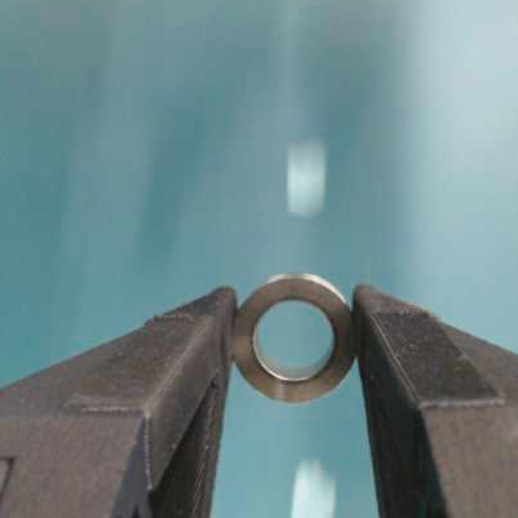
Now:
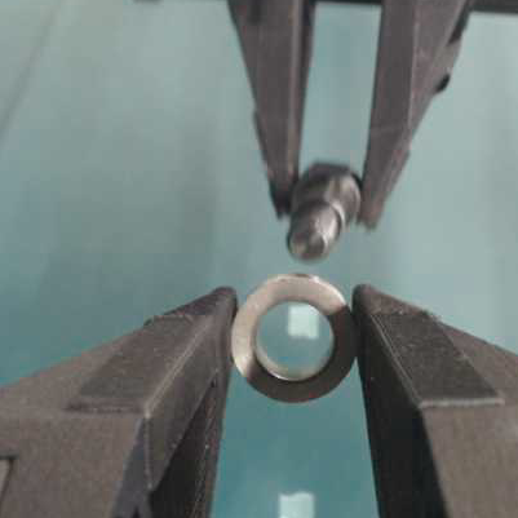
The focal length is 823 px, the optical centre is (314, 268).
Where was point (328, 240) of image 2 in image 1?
moved
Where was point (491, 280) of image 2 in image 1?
out of view
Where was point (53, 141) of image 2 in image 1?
out of view
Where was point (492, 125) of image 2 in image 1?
out of view
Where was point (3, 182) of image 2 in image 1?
out of view
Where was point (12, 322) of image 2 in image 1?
out of view
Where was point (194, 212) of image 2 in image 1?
out of view
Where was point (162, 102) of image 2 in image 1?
out of view
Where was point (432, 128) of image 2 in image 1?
out of view
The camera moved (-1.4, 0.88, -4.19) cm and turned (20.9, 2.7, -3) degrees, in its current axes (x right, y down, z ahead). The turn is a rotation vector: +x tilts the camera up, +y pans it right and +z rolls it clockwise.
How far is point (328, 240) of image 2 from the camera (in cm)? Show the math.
Same point in image 1: it moved, so can't triangulate
Depth ≈ 17.7 cm
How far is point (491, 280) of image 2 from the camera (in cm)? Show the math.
Same point in image 1: out of view, so can't triangulate
Depth ≈ 35.4 cm
